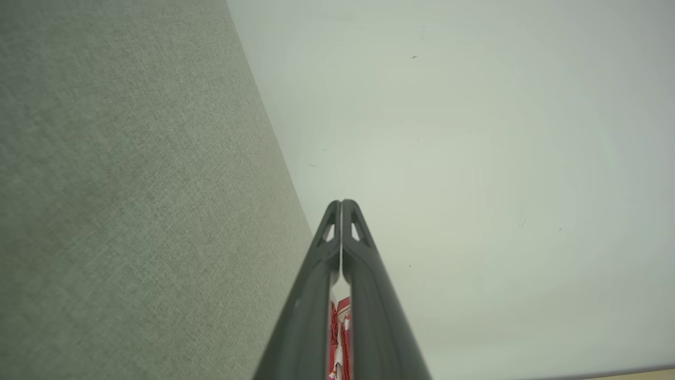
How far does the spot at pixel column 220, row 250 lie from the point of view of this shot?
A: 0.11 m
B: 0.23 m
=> B
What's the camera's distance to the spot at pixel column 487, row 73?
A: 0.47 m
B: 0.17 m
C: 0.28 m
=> A
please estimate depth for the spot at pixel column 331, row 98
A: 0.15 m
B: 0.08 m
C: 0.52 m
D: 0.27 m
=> C
